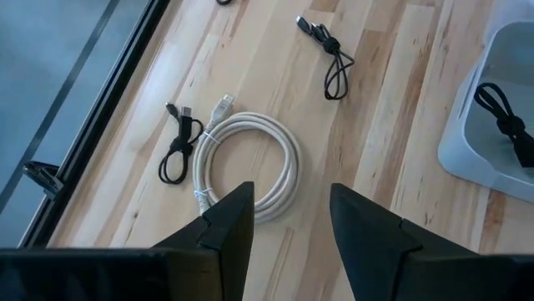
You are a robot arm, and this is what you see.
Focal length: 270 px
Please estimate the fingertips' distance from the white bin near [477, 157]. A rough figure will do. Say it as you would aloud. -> two hundred one millimetres
